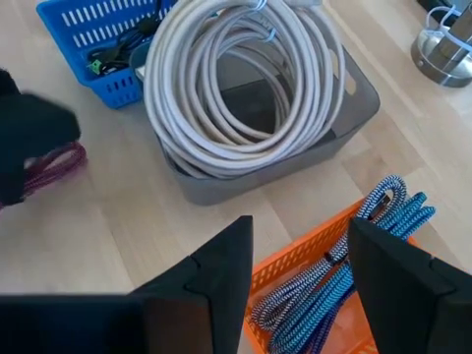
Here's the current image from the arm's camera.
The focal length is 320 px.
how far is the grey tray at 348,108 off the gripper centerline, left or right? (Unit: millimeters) 71 mm to the right.
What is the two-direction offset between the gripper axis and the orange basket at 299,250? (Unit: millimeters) 9 mm to the right, 90 mm down.
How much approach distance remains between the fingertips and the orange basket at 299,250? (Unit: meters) Around 0.123 m.
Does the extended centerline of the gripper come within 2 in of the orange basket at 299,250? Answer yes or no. No.
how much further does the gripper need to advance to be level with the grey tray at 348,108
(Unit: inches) Around 10.2 in.
